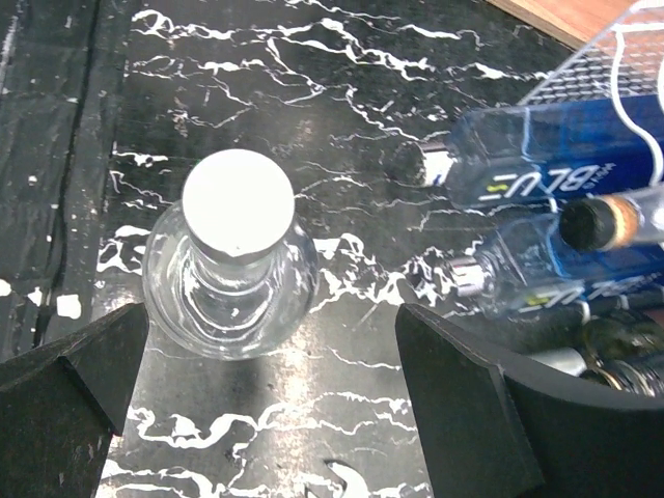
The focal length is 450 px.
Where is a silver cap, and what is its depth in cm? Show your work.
Location: (464, 267)
Edge pixels: (460, 258), (477, 293)
Span in pixels = sqrt((477 - 460)^2 + (293 - 258)^2) = 39 px
True span ≈ 2.9 cm
Distance = focal length * true span / span in pixels = 450 * 2.9 / 39 = 33.5 cm
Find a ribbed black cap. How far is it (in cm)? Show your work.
Location: (588, 225)
Edge pixels: (587, 198), (587, 250)
Span in pixels = 250 - 198 = 52 px
True span ≈ 2.8 cm
Distance = focal length * true span / span in pixels = 450 * 2.8 / 52 = 24.2 cm
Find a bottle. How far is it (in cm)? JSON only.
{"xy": [231, 258], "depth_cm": 13.1}
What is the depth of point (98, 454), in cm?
10.9
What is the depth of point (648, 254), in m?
0.325
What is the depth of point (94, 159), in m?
0.377
